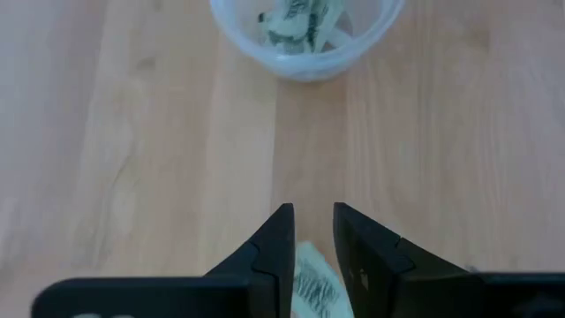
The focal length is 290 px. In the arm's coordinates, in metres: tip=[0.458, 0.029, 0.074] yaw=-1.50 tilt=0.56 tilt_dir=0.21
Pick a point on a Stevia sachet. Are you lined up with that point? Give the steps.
Stevia sachet: at (311, 282)
Going straight down, the gripper lands at: (311, 216)
Gap right in the image ~ -0.002 m
Gap up in the image ~ -0.038 m
Image right, in the arm's axes = (cos(yaw), sin(yaw)) = (cos(-1.50), sin(-1.50)) = (0.071, -0.997)
Image up, in the arm's axes = (-sin(yaw), cos(yaw)) = (0.997, 0.071)
Move = gap right * image right + gap up * image up = -0.002 * (0.071, -0.997) + (-0.038) * (0.997, 0.071) = (-0.038, -0.001) m
Goal = tip + move = (0.458, 0.029) + (-0.038, -0.001) = (0.420, 0.028) m
Length of the move = sqrt((-0.038)**2 + (-0.001)**2) = 0.038 m
Lined up (within 0.02 m)? 0.038 >= 0.02, so no
